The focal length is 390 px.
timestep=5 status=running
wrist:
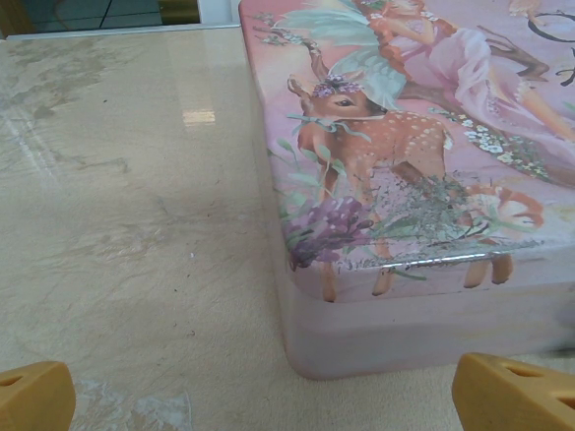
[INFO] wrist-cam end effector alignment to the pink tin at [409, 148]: 4.6 centimeters right; 4.4 centimeters up
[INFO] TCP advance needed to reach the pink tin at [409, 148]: 4.8 centimeters
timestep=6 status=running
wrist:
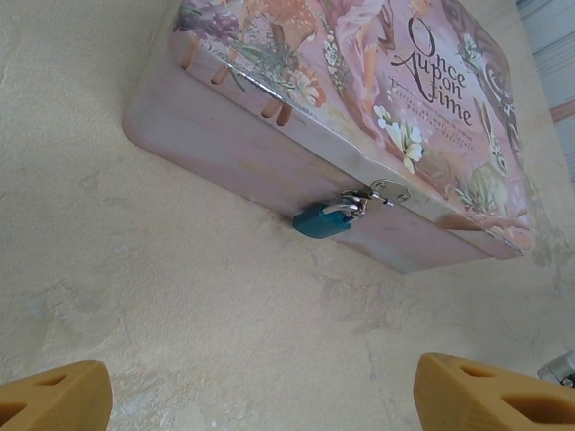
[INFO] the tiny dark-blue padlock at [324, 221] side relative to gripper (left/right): Right
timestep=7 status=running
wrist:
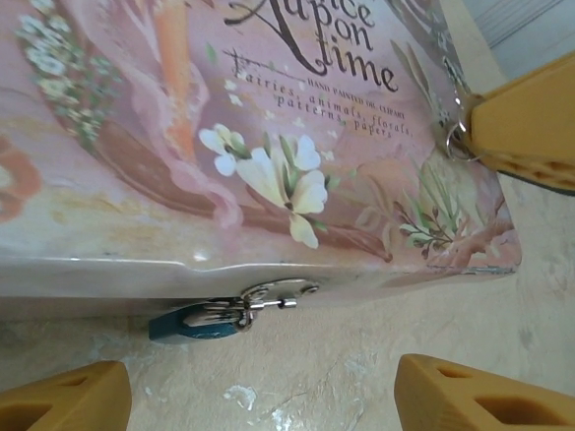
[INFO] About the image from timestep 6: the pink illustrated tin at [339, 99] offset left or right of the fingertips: 3.5 centimeters right
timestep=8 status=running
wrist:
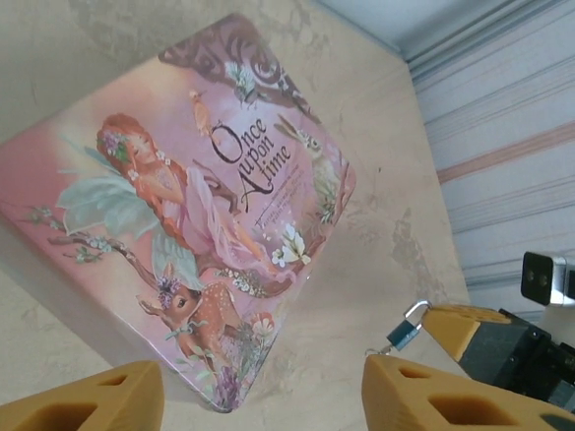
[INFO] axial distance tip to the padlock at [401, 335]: 18.8 centimeters
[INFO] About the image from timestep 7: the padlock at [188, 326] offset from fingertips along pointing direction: 1.9 centimeters
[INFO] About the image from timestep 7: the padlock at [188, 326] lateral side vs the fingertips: Left
